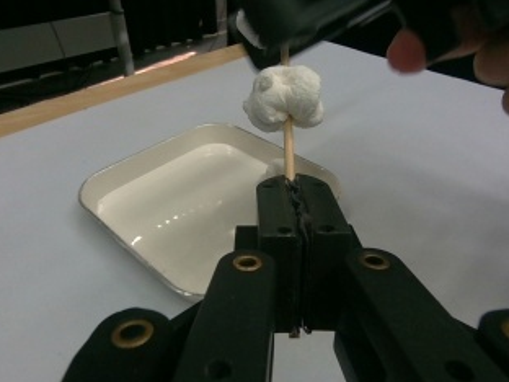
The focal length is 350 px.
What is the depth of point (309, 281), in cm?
8.0
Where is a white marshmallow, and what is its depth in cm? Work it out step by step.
Pixel: (286, 92)
Endpoints: (278, 67), (284, 121)
Size in the image = sqrt((284 - 278)**2 + (121 - 67)**2) = 54 px
Physical size ~ 2.1 cm
Distance = focal length * physical size / size in the image = 350 * 2.1 / 54 = 13.6 cm
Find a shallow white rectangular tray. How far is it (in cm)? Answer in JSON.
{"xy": [170, 198], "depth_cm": 27.0}
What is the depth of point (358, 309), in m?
0.066
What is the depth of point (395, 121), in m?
0.383
